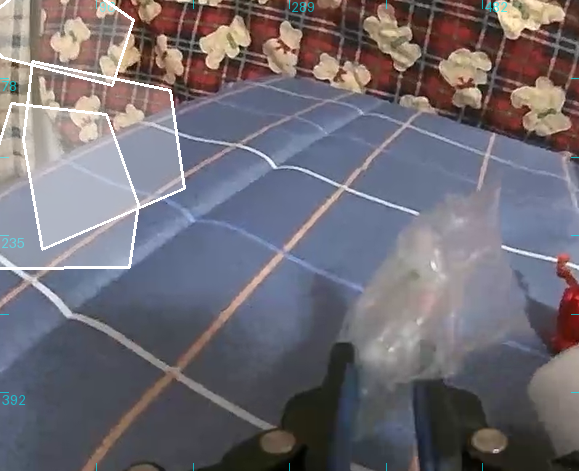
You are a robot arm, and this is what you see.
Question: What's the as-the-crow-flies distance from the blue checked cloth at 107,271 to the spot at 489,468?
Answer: 0.177 m

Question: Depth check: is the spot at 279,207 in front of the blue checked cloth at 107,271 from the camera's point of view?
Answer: no

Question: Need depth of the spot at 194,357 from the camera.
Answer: 0.160 m

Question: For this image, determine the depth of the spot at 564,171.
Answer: 0.400 m

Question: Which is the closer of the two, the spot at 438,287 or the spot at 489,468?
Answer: the spot at 489,468

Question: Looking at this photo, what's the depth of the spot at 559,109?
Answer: 0.418 m

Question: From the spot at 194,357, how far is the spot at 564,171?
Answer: 0.419 m

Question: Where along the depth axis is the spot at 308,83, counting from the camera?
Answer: 0.528 m

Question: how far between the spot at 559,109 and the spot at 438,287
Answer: 0.441 m

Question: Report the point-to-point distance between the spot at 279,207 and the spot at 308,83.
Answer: 0.318 m

